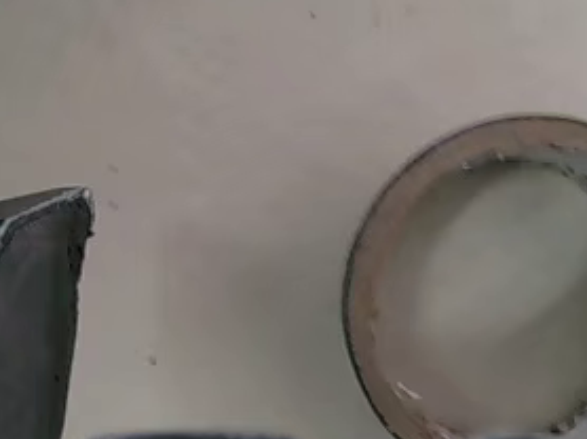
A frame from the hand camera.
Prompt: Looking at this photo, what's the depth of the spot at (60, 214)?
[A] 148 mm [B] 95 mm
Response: B

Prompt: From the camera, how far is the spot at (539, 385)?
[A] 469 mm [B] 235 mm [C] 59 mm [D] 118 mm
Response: D

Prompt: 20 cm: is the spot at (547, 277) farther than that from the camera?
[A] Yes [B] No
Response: B

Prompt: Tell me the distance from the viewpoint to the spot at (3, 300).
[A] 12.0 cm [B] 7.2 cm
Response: B

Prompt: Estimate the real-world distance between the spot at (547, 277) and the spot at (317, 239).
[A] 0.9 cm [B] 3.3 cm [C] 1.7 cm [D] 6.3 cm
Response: B

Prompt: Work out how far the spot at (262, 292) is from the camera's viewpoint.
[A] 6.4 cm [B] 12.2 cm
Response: B

